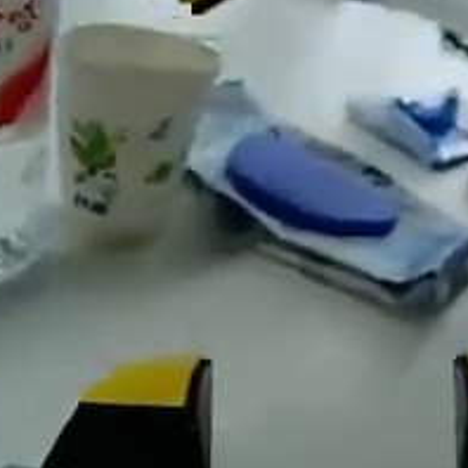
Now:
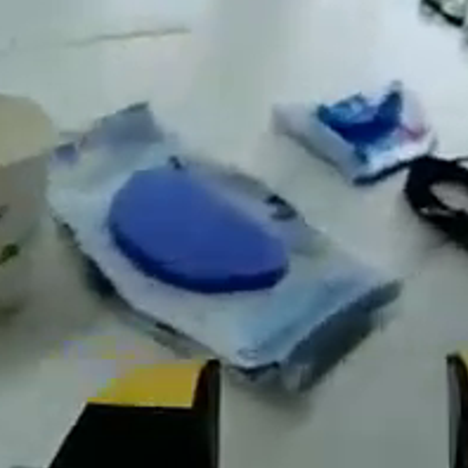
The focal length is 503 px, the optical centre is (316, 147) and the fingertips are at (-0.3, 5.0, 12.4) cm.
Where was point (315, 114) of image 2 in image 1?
[393, 105]
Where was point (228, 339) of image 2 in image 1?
[364, 268]
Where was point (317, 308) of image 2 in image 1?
[434, 251]
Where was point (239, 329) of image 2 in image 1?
[370, 263]
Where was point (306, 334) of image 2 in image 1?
[435, 265]
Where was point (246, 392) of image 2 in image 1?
[381, 311]
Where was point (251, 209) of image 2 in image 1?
[352, 175]
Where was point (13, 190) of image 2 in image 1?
[182, 102]
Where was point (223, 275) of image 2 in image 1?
[347, 219]
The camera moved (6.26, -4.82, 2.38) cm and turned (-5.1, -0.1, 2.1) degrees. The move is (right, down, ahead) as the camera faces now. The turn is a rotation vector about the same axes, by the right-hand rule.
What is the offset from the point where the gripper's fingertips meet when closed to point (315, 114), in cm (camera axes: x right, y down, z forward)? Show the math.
Match in image 1: (393, 105)
Lens distortion: small
Corrected for the turn = (393, 105) rotated by (5.1, 0.1, -2.1) degrees = (392, 57)
Disparity in x = 392 - 315 = 77 px
Pixels from centre = 392 - 316 = 76 px
Depth = (focal length * move right - pixels from centre * move ahead) / disparity = (503 * 6.26 - 76 * 2.38) / 77 = (3148.78 - 180.88) / 77 = 2967.9 / 77 = 38.5 cm
Right of the camera = (x - centre x) * depth / focal length = (315 - 316) * 38.5 / 503 = -0.1 cm
Down from the camera = (y - centre y) * depth / focal length = (114 - 147) * 38.5 / 503 = -2.5 cm
Offset = (right, down, depth) - fingertips = (-0.1, -2.5, 38.5) - (-0.3, 5.0, 12.4) = (0.2, -7.5, 26.1) cm
Between the fingers? no
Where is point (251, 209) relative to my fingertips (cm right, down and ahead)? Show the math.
Match in image 1: (352, 175)
Lens distortion: small
Corrected for the turn = (352, 175) rotated by (5.1, 0.1, -2.1) degrees = (353, 129)
Disparity in x = 353 - 251 = 102 px
Pixels from centre = 353 - 316 = 37 px
Depth = (focal length * move right - pixels from centre * move ahead) / disparity = (503 * 6.26 - 37 * 2.38) / 102 = (3148.78 - 88.06) / 102 = 3060.72 / 102 = 30.0 cm
Right of the camera = (x - centre x) * depth / focal length = (251 - 316) * 30.0 / 503 = -3.9 cm
Down from the camera = (y - centre y) * depth / focal length = (209 - 147) * 30.0 / 503 = 3.7 cm
Offset = (right, down, depth) - fingertips = (-3.9, 3.7, 30.0) - (-0.3, 5.0, 12.4) = (-3.6, -1.3, 17.6) cm
Between the fingers? no
